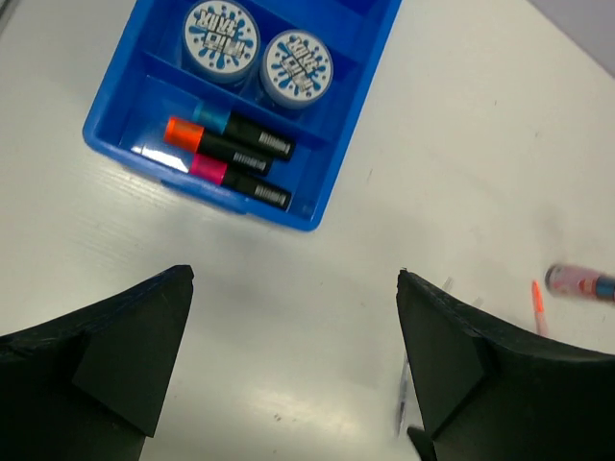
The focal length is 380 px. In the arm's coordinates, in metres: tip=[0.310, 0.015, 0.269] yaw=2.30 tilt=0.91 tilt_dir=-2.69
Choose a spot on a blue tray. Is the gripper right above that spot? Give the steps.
Blue tray: at (146, 88)
Going straight down, the gripper lands at: (220, 244)
Offset right in the image ~ -0.070 m
Offset up in the image ~ 0.148 m
Image right, in the arm's axes = (cos(yaw), sin(yaw)) = (cos(2.30), sin(2.30)) = (-0.666, 0.746)
Image up, in the arm's axes = (-sin(yaw), cos(yaw)) = (-0.746, -0.666)
Move = offset right * image right + offset up * image up = -0.070 * (-0.666, 0.746) + 0.148 * (-0.746, -0.666) = (-0.064, -0.151) m
Target = tip + move = (0.310, 0.015) + (-0.064, -0.151) = (0.246, -0.136) m
Length of the move = sqrt((-0.064)**2 + (-0.151)**2) = 0.164 m
Lined up (within 0.02 m)? 0.164 >= 0.02, so no
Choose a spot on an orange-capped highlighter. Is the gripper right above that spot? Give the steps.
Orange-capped highlighter: at (183, 133)
Going straight down, the gripper lands at: (220, 244)
Offset right in the image ~ -0.038 m
Offset up in the image ~ 0.105 m
Image right, in the arm's axes = (cos(yaw), sin(yaw)) = (cos(2.30), sin(2.30)) = (-0.666, 0.746)
Image up, in the arm's axes = (-sin(yaw), cos(yaw)) = (-0.746, -0.666)
Move = offset right * image right + offset up * image up = -0.038 * (-0.666, 0.746) + 0.105 * (-0.746, -0.666) = (-0.053, -0.098) m
Target = tip + move = (0.310, 0.015) + (-0.053, -0.098) = (0.257, -0.083) m
Length of the move = sqrt((-0.053)**2 + (-0.098)**2) = 0.111 m
Lined up (within 0.02 m)? 0.111 >= 0.02, so no
